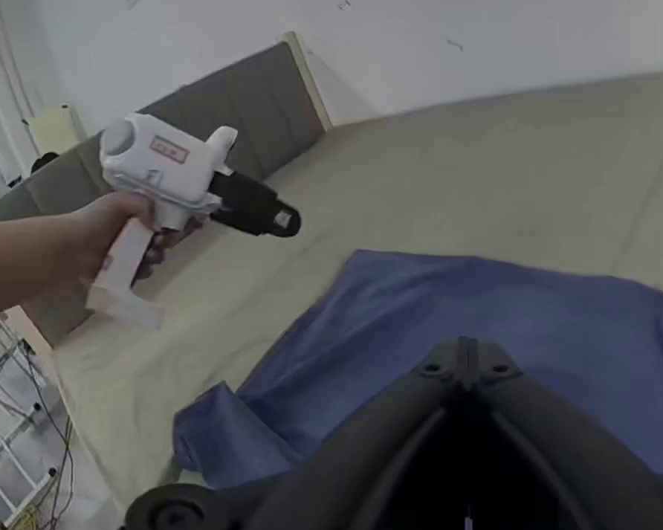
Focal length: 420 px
Work out which of the surface at (105, 244) and the surface at (535, 127) is closer to the camera. Answer in JSON.

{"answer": "surface at (105, 244)"}

What is the depth value of the surface at (548, 92), in cm? Answer in JSON.

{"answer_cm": 86.9}

Camera-to-surface at (447, 224) range, in cm? Answer in JSON.

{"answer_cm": 60.7}

